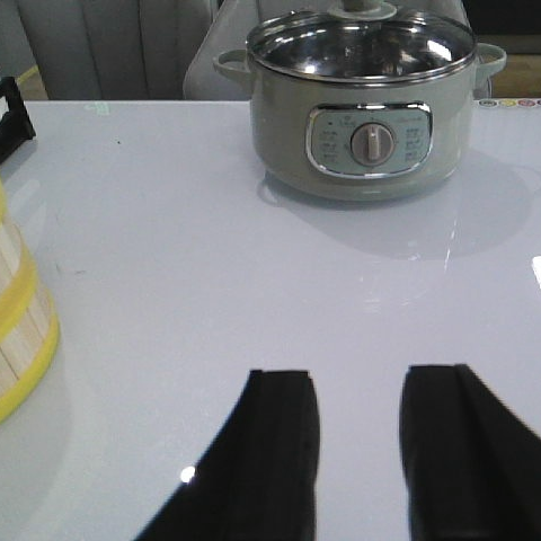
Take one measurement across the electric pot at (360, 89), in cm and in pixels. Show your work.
Real size ≈ 26.3 cm
Opposite edges: (219, 71), (469, 124)
Size in the image = √((469 - 219)² + (124 - 71)²) = 256 px
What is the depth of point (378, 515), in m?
0.315
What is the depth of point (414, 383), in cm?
11.1
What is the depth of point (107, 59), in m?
1.421
